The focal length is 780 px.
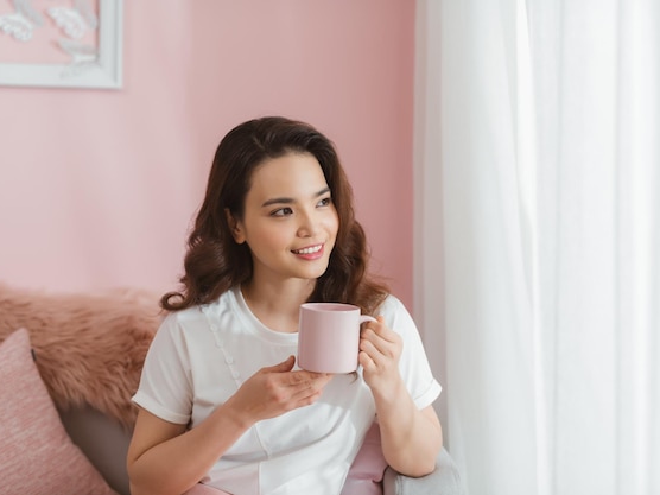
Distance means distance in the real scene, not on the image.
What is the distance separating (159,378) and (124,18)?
1.10 metres

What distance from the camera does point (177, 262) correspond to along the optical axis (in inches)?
83.4

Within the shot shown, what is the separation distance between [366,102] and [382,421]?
3.52 feet

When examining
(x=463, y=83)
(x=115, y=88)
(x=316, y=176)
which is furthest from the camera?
(x=115, y=88)

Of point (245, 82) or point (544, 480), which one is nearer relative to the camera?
point (544, 480)

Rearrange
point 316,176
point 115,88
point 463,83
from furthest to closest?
point 115,88
point 463,83
point 316,176

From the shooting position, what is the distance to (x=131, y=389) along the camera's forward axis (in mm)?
1811

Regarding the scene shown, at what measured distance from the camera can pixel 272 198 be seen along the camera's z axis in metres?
1.29

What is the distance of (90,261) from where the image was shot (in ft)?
6.87

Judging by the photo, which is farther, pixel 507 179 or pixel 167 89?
pixel 167 89

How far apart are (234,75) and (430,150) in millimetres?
593

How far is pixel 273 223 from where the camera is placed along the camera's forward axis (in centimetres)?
129

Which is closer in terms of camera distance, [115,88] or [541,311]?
[541,311]

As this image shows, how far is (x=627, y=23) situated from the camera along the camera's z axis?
1171mm

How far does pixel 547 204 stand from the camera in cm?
135

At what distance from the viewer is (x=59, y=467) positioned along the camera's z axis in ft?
5.63

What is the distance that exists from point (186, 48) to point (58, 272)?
2.28 feet

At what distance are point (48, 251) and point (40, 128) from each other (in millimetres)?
326

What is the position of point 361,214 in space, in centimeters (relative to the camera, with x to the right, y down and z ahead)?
(9, -9, 213)

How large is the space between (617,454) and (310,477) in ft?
1.65

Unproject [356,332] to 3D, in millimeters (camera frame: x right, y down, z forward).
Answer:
(38, 123, 1125)

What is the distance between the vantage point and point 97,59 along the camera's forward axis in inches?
80.2

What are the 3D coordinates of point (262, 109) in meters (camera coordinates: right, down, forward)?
(-0.18, -0.37, 2.09)
